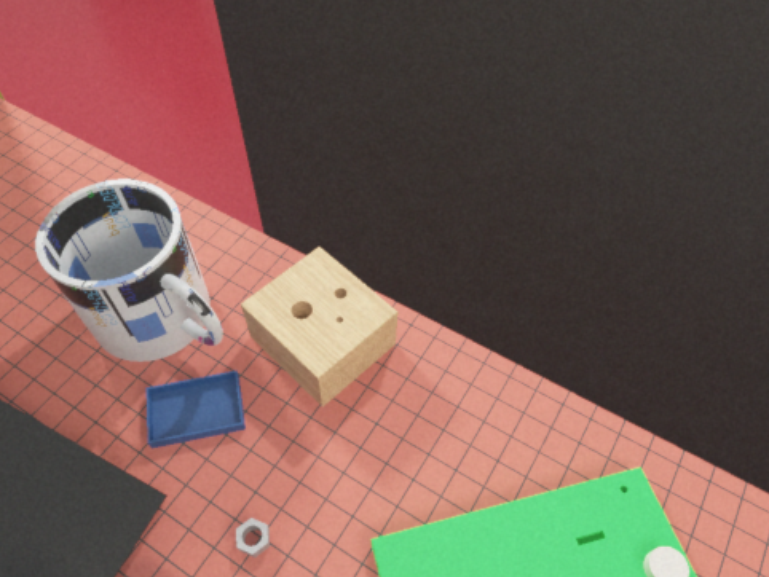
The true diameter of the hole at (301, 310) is 15 millimeters.
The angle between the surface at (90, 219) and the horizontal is 90°.
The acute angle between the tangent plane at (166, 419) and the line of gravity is 90°.
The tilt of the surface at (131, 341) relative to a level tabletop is 89°.
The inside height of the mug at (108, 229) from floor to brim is 93 millimeters.
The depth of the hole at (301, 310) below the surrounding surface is 17 millimeters.
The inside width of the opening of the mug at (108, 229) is 84 millimeters.
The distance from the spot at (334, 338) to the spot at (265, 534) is 133 millimeters.
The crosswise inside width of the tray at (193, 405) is 40 millimeters.
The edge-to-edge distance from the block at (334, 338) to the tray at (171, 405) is 27 millimeters.
